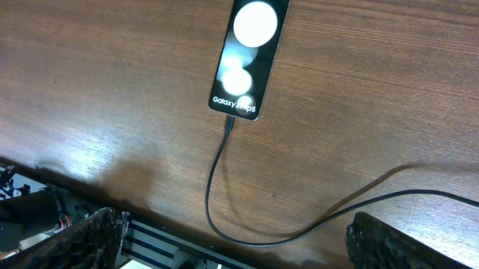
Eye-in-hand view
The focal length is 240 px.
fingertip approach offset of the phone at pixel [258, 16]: 26.4 centimeters
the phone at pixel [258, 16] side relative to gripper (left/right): Right
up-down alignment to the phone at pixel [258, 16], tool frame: 8.0 centimeters up
